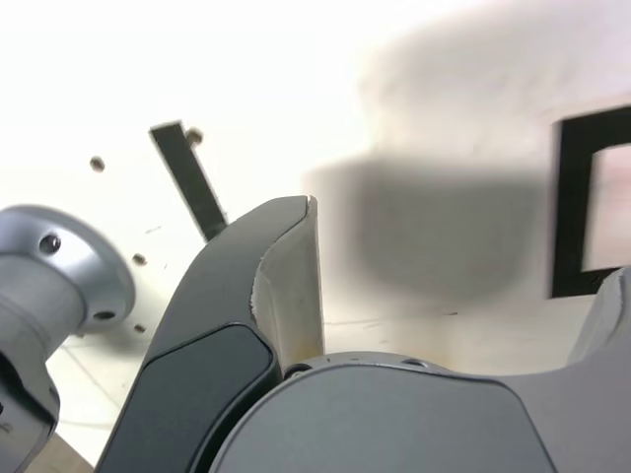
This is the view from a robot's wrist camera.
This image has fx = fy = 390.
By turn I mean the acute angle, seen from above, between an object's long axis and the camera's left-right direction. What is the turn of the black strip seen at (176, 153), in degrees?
73
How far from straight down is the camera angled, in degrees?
34
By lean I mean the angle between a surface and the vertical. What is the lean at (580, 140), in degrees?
90
